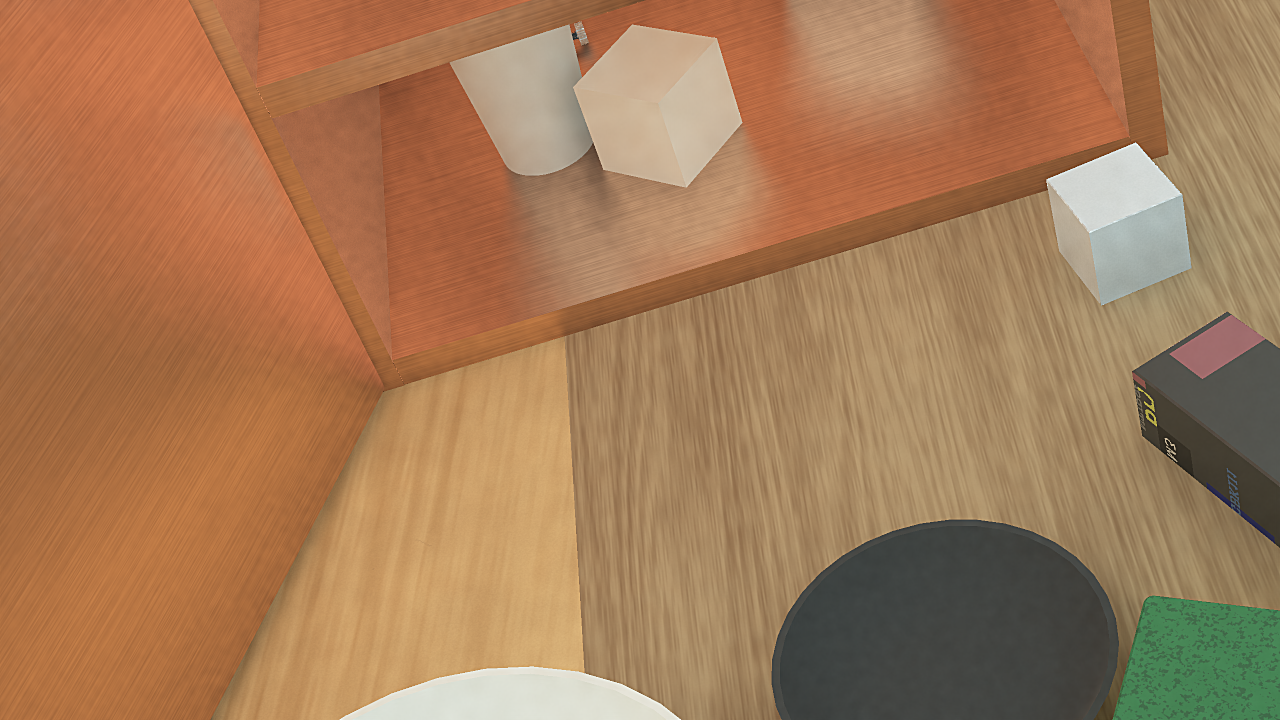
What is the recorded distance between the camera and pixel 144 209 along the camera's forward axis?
749mm

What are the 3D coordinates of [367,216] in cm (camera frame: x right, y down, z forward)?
(-12.8, -6.8, 94.4)

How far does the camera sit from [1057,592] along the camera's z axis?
70.6 cm

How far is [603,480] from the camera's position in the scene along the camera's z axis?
0.833m

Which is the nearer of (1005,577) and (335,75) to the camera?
(1005,577)

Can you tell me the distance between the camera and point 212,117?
2.583 ft

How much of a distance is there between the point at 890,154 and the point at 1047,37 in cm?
10.2

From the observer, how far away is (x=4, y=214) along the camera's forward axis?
68.0cm

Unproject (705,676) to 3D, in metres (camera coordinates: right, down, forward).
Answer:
(0.024, 0.117, 0.743)

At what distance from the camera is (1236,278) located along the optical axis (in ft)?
2.675

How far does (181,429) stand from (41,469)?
0.265ft

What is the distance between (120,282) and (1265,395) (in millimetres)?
418

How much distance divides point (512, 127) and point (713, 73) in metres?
0.100

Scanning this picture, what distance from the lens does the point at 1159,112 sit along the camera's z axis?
867 mm

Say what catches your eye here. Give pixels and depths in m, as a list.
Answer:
- block (1119, 223): 0.800 m

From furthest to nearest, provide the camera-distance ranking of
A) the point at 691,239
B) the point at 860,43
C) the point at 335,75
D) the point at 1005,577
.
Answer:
the point at 860,43 > the point at 691,239 > the point at 335,75 > the point at 1005,577

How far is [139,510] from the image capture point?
2.459ft

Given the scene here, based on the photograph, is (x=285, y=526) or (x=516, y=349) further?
(x=516, y=349)
